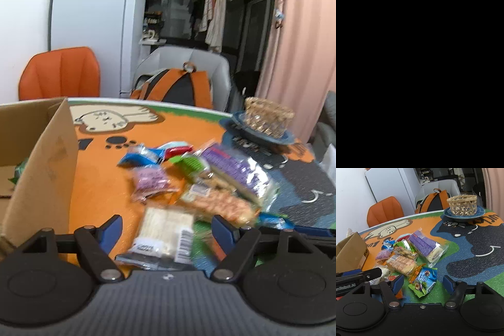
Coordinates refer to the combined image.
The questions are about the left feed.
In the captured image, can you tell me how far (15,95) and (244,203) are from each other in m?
1.12

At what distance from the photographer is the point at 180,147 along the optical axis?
296mm

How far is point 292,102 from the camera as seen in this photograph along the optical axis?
1413 millimetres

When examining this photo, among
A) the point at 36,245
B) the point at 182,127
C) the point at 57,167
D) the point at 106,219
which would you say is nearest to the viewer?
the point at 36,245

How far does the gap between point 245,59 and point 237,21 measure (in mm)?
727

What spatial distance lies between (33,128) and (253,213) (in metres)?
0.30

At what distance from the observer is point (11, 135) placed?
0.21 meters

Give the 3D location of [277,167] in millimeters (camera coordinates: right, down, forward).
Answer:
(209, -3, 324)

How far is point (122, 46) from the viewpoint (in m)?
0.91

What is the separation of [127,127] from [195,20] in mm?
2615

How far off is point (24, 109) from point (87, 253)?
23.2 cm

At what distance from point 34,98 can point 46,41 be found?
410mm

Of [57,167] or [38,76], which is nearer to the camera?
[57,167]

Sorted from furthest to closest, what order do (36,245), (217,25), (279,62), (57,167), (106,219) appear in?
1. (217,25)
2. (279,62)
3. (106,219)
4. (57,167)
5. (36,245)

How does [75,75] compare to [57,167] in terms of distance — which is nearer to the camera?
[57,167]

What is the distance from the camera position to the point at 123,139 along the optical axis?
0.33 metres

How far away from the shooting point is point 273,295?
43mm

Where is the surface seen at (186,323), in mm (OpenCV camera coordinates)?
(5, 41, 38)

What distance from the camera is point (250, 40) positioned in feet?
7.49

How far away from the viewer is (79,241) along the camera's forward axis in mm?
79

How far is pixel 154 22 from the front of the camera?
2353 millimetres

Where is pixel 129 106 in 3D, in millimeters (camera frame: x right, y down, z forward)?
(-98, -159, 472)

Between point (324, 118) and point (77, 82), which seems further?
point (324, 118)
